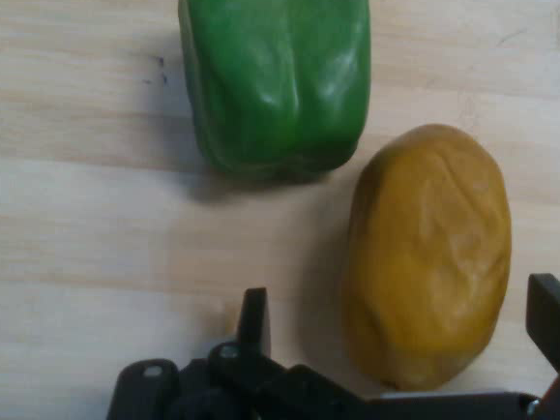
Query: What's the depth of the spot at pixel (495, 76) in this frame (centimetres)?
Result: Estimated at 25.5 cm.
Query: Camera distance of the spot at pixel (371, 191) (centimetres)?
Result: 18.7 cm from the camera.
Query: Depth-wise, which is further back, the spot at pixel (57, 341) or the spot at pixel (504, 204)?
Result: The spot at pixel (57, 341) is the more distant one.
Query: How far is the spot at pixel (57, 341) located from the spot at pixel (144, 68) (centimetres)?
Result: About 11.3 cm apart.
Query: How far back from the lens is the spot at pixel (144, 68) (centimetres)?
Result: 24.5 cm, roughly.
